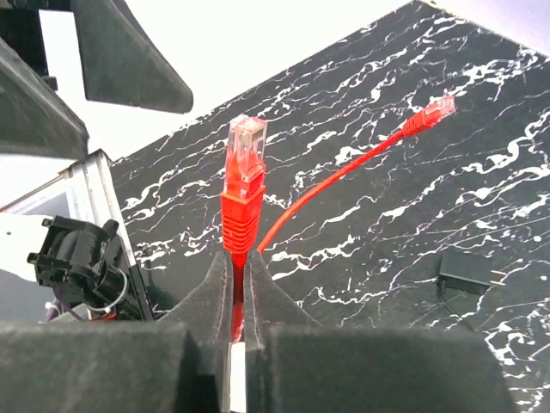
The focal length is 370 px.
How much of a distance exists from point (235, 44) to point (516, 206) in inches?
20.24

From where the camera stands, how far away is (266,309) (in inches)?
3.38

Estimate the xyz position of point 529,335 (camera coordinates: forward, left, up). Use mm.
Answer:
(391, -255, -130)

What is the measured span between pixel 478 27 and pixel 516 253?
17.56 inches

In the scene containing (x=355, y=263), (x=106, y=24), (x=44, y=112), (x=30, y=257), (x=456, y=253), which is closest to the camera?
(x=44, y=112)

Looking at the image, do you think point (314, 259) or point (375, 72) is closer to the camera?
point (314, 259)

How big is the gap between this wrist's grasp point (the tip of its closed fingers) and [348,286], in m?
0.337

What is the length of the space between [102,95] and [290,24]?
1.874 feet

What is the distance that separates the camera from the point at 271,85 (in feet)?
2.346

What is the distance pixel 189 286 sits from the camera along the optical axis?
50.0 centimetres

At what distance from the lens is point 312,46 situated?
2.464 feet

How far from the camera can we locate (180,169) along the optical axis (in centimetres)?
63.7

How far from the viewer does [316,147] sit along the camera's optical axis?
23.58 inches

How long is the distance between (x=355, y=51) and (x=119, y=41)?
1.975ft

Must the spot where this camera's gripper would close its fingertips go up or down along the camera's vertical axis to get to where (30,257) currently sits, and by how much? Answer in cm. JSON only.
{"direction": "down", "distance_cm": 3.7}

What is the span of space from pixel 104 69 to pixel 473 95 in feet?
1.842

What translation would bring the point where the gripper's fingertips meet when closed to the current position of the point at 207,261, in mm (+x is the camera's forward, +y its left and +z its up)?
(370, 75, -58)

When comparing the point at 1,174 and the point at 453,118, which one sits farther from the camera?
the point at 1,174

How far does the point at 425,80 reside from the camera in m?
0.635

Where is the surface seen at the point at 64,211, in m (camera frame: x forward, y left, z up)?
(0.642, 0.382, -0.008)

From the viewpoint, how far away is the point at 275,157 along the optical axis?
60.6 centimetres

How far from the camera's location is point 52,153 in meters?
0.133

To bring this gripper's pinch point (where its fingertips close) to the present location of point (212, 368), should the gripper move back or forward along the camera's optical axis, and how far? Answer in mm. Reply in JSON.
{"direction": "back", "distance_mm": 101}

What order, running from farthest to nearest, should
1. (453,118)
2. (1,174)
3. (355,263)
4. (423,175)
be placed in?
(1,174)
(453,118)
(423,175)
(355,263)

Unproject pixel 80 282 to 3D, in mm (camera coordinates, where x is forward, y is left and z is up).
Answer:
(405, 222, -87)

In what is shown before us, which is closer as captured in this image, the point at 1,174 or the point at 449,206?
the point at 449,206

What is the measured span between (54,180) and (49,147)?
664 mm
